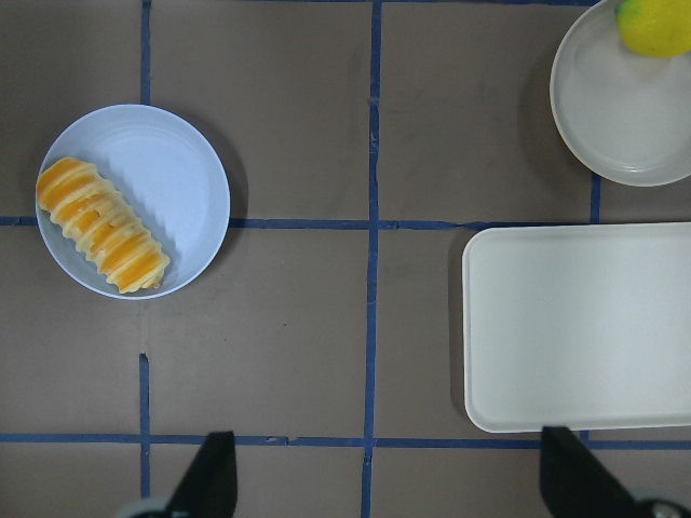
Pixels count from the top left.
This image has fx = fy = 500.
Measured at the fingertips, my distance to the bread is 45 centimetres.
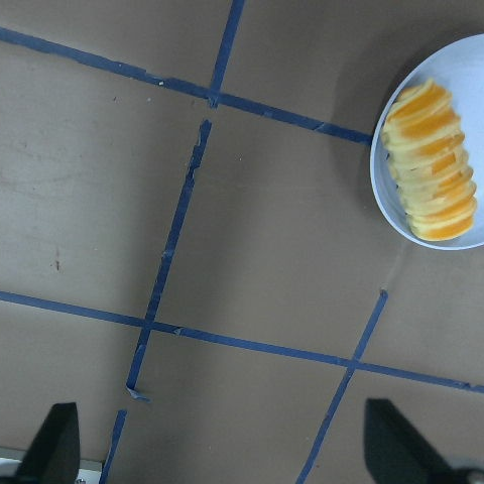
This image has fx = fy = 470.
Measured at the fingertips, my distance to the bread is 34 centimetres.
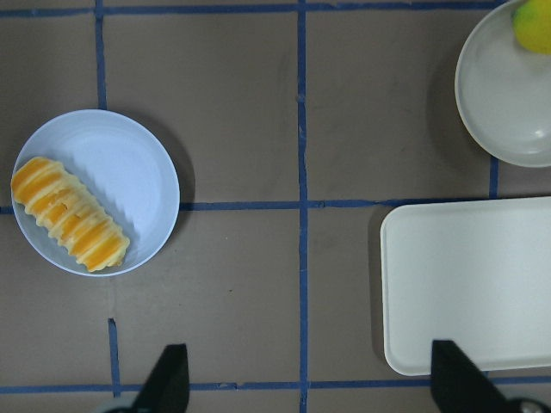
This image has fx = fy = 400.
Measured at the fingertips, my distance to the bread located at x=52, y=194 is 41 centimetres.
